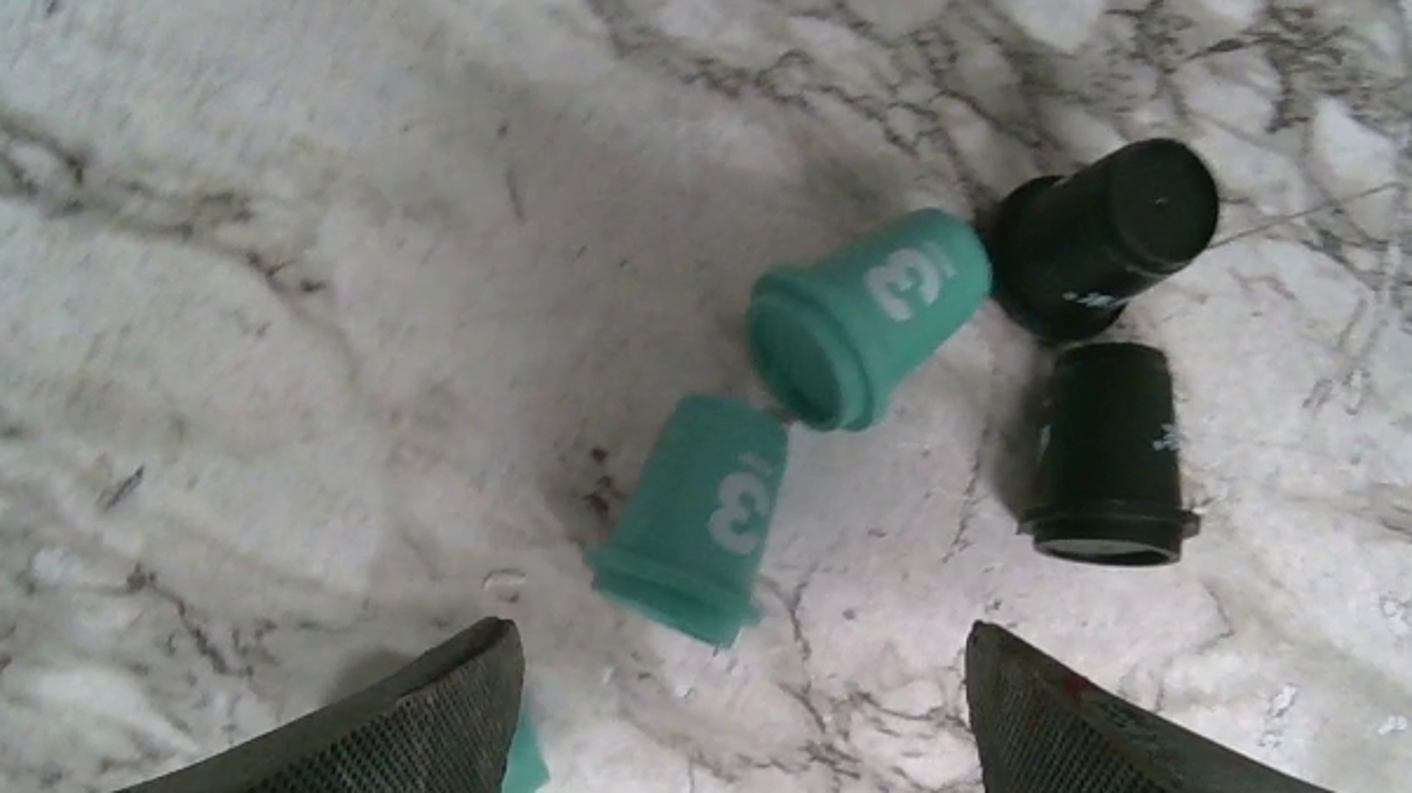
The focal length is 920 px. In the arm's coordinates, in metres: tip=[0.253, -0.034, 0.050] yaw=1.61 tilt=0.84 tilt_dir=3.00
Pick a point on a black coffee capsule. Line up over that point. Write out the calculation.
Black coffee capsule: pixel (1108, 507)
Going straight down, the gripper lands at: (697, 624)
Offset right in the picture ~ 0.081 m
Offset up in the picture ~ 0.020 m
Picture right, in the arm's axes = (cos(yaw), sin(yaw)) = (cos(1.61), sin(1.61)) = (-0.039, 0.999)
Picture up, in the arm's axes = (-sin(yaw), cos(yaw)) = (-0.999, -0.039)
Move = offset right * picture right + offset up * picture up = 0.081 * (-0.039, 0.999) + 0.020 * (-0.999, -0.039) = (-0.023, 0.080) m
Goal = tip + move = (0.253, -0.034) + (-0.023, 0.080) = (0.230, 0.046) m
Distance to move = sqrt((-0.023)**2 + 0.080**2) = 0.083 m
Lined up before moving (within 0.02 m)? 0.083 >= 0.02, so no
